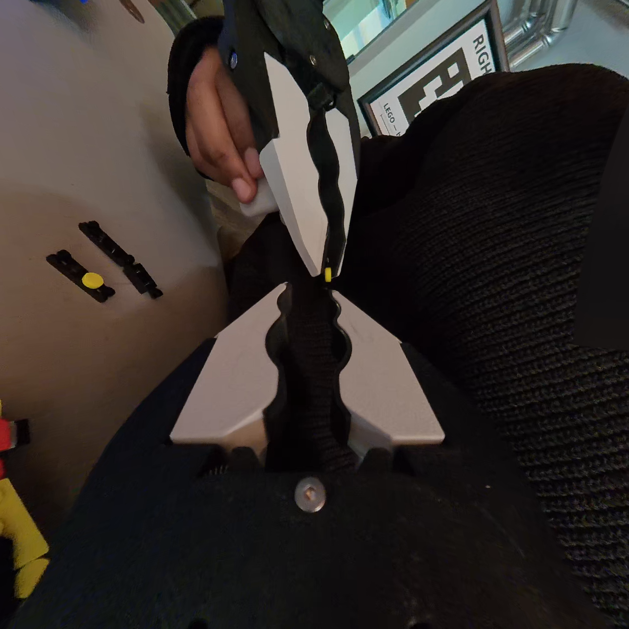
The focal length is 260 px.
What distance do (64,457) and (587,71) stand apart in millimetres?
364

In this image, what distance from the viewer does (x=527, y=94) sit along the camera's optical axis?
0.188m

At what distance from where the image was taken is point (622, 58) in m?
1.804

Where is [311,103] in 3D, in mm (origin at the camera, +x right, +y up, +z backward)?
(-2, 127, -158)

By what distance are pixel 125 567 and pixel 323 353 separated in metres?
0.154

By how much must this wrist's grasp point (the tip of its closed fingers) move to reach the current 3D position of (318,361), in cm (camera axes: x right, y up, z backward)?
(0.3, -4.7, -3.3)

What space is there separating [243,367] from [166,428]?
0.084 ft

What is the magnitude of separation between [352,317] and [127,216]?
6.50 inches

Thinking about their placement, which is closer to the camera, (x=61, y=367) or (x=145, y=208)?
(x=61, y=367)

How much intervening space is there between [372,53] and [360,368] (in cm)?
317.0

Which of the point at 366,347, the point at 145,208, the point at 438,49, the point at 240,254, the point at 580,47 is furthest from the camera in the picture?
the point at 580,47

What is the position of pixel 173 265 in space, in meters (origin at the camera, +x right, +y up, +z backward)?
(-0.100, 0.035, -0.187)

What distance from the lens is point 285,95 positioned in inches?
4.93

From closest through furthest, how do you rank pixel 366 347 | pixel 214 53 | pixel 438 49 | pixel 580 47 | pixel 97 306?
pixel 366 347, pixel 97 306, pixel 214 53, pixel 438 49, pixel 580 47

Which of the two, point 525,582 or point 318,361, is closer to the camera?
point 525,582

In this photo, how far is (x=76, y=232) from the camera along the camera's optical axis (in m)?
0.140

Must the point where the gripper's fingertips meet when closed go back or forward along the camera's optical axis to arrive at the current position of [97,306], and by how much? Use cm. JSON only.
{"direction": "back", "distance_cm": 1.9}

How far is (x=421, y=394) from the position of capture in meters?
0.075

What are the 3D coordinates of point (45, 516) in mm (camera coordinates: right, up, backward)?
(-92, -69, -90)

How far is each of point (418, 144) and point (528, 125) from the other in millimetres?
86

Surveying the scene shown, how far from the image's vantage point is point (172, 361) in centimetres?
15.5

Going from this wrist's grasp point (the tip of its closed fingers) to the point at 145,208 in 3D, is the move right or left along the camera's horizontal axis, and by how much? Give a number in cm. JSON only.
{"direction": "left", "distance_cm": 12.1}

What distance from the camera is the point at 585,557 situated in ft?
0.345

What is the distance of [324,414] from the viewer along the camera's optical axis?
0.161 metres

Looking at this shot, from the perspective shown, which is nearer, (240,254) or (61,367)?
(61,367)

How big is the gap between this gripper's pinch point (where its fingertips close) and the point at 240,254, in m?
0.105

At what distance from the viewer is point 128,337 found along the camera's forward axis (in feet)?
0.459
